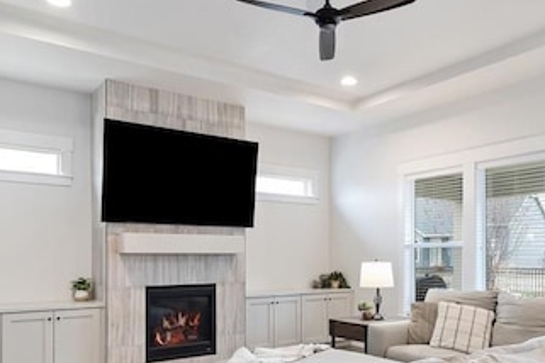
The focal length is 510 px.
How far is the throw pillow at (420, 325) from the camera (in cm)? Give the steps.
Endpoints: (424, 301), (420, 344)
Physical size ≈ 37.7 cm
Size in pixels = sqrt((424 - 420)^2 + (344 - 301)^2) = 43 px
Depth = focal length * physical size / size in pixels = 510 * 37.7 / 43 = 447.1 cm
